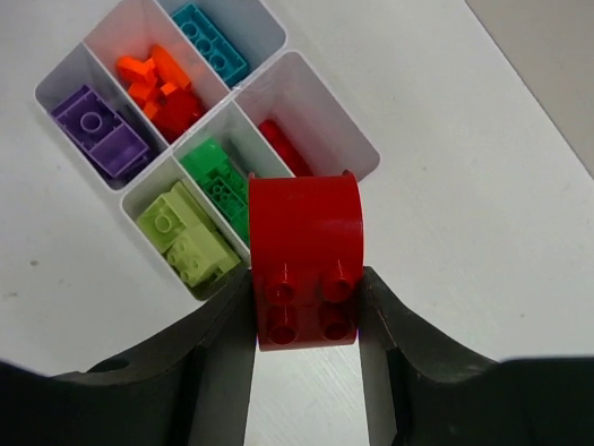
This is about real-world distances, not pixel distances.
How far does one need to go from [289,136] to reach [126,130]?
13.2 centimetres

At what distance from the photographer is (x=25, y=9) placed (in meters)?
0.39

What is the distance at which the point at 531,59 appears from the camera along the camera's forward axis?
44.1 cm

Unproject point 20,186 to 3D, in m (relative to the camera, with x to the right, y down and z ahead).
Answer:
(-0.219, -0.029, 0.366)

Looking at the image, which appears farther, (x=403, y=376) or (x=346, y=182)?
(x=346, y=182)

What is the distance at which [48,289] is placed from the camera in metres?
0.36

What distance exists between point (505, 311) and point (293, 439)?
0.23m

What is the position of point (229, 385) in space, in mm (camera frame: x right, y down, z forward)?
(-15, 36, 100)

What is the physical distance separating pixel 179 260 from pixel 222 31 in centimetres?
18.0

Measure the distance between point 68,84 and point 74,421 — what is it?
0.33 meters

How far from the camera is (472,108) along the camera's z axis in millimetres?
450

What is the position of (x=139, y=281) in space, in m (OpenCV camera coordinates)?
(-0.127, 0.047, 0.370)

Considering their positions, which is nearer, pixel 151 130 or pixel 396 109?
pixel 151 130

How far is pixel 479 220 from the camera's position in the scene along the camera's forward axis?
0.43m

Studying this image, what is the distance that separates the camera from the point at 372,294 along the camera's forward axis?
0.378 feet

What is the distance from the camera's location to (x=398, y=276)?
40.9 cm

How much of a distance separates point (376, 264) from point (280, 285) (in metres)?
0.29

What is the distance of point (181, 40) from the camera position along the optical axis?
29.7 cm

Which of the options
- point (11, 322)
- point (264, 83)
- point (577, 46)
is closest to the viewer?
point (264, 83)

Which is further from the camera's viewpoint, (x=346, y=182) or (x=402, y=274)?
(x=402, y=274)

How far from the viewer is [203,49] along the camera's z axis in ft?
1.16

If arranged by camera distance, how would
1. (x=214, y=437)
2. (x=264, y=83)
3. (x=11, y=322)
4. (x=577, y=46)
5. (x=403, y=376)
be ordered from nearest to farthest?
1. (x=403, y=376)
2. (x=214, y=437)
3. (x=264, y=83)
4. (x=11, y=322)
5. (x=577, y=46)

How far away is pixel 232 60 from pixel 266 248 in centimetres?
26.1
